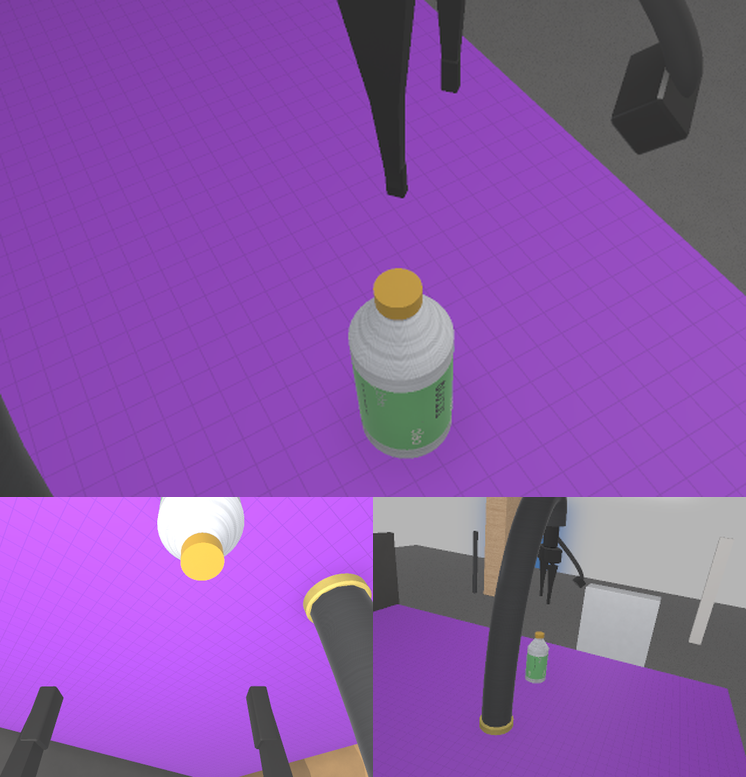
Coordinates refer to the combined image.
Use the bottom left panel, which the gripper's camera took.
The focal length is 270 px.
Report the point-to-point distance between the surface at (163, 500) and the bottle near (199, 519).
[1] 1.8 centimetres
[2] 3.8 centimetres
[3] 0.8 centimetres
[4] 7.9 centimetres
[2]
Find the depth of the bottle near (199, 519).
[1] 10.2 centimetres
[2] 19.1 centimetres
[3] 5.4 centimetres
[2]
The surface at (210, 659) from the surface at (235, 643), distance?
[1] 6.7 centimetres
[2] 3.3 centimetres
[1]
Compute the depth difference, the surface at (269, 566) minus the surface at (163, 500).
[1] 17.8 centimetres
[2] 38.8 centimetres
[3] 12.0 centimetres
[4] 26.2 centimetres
[1]
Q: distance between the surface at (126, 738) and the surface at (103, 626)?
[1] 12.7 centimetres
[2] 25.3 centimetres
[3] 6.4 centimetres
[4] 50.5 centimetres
[4]
